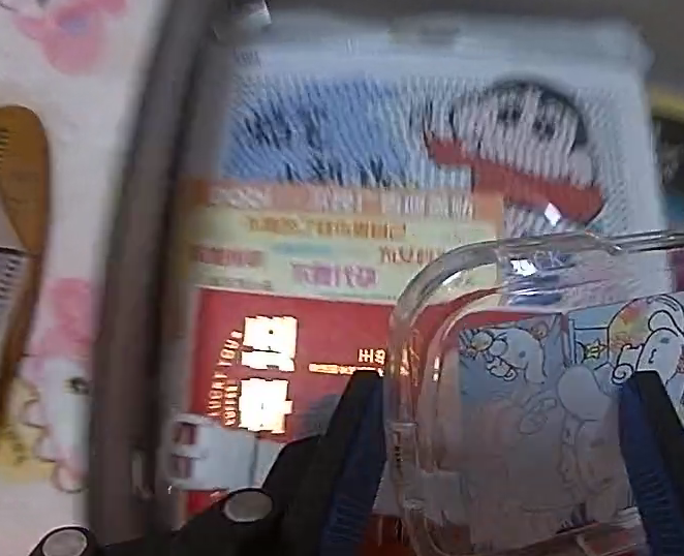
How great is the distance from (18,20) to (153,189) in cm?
14.0

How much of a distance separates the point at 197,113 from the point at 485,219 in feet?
0.332

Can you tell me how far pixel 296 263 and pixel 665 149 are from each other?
152mm

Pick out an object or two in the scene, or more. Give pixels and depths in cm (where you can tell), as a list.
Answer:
- clear phone case (605, 367)
- dark open box (172, 48): 17.7 cm
- wooden comb (18, 171): 22.4 cm

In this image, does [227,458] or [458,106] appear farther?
[458,106]

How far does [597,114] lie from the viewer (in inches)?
7.90

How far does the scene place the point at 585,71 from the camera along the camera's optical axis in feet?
0.678

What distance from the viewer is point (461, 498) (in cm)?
12.5

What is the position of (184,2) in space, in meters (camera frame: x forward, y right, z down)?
(0.181, -0.053, -0.083)

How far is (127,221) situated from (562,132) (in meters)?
0.139

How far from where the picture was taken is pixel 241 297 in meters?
0.186

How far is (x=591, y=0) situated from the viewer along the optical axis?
221 mm

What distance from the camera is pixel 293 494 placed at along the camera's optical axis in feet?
0.277

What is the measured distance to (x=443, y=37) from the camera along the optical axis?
218mm

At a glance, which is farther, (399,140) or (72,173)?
(72,173)

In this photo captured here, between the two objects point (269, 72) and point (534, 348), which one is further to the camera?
point (269, 72)

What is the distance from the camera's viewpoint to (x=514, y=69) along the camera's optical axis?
205 mm

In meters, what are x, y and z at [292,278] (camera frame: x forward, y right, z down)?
(0.189, -0.015, 0.000)
